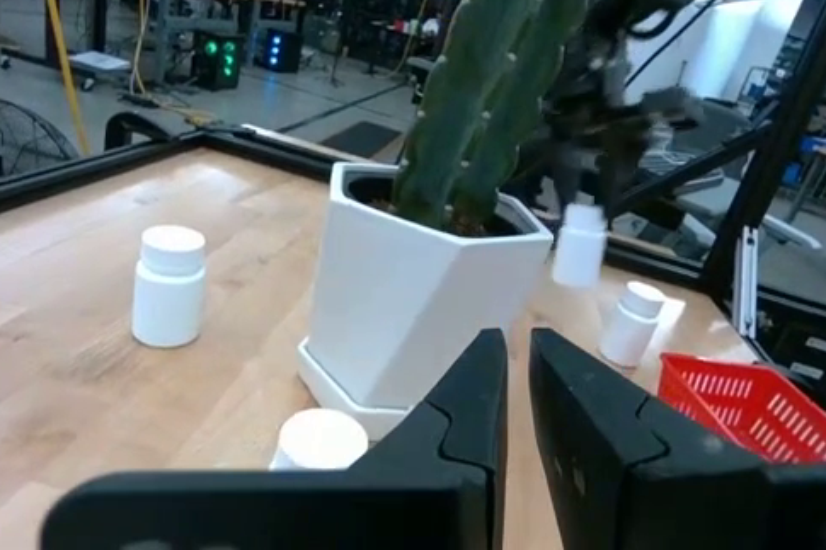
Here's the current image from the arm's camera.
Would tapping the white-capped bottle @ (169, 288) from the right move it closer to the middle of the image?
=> no
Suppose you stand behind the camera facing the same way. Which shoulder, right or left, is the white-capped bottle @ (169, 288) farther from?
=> right
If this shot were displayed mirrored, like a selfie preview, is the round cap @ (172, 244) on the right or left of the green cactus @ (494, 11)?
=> right
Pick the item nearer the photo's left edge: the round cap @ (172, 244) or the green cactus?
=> the round cap
